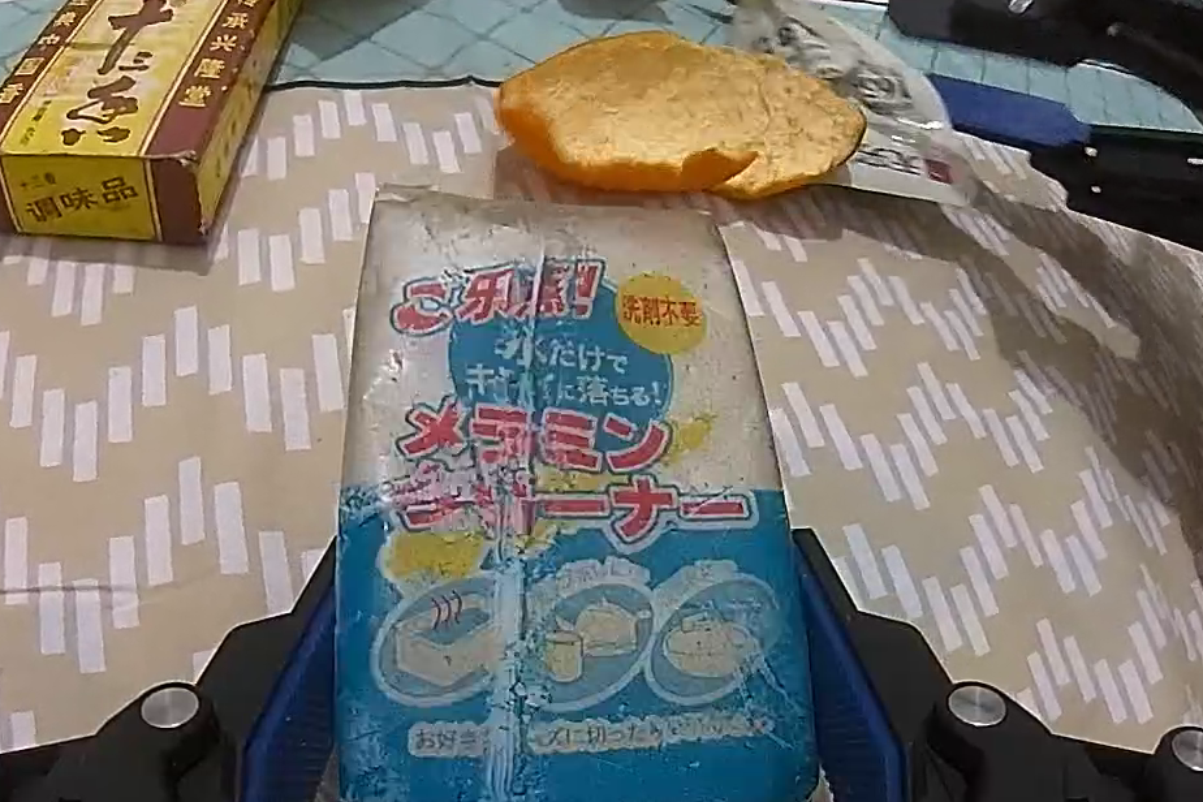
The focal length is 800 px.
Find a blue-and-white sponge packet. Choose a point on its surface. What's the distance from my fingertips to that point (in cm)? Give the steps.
Where the fingertips would meet: pixel (576, 568), depth ~ 13.1 cm
Blue-and-white sponge packet: pixel (566, 514), depth ~ 9.7 cm
Forward = object depth - fingertip depth = 9.7 - 13.1 = -3.4 cm
Right of the fingertips ~ -0.1 cm
Down from the fingertips ~ -1.6 cm
Distance = sqrt(forward**2 + right**2 + down**2) = sqrt((-3.4)**2 + (-0.1)**2 + (-1.6)**2) = 3.8 cm
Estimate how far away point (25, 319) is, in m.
0.134
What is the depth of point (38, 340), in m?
0.132
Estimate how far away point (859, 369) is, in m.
0.179
